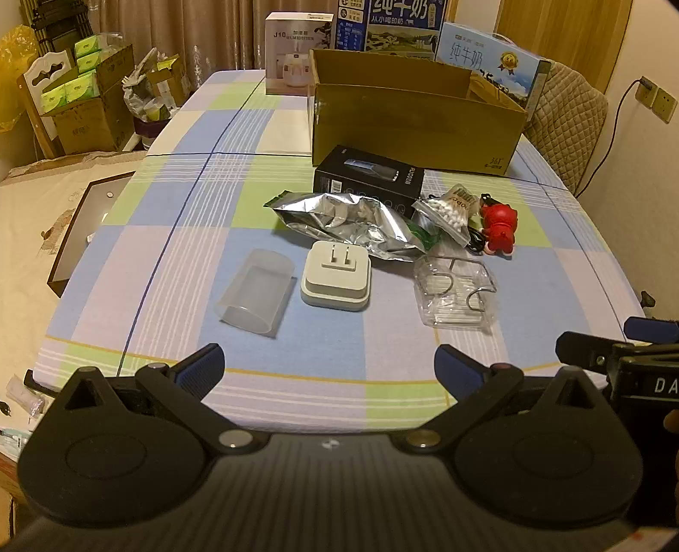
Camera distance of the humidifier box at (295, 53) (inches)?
around 21.0 in
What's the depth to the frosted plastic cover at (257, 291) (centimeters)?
around 27.6 cm
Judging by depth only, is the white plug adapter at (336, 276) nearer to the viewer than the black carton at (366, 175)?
yep
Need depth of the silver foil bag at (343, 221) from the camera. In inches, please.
around 13.2 in
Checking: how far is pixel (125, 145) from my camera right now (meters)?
around 1.021 m
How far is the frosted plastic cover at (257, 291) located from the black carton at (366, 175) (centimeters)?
around 19.5 cm
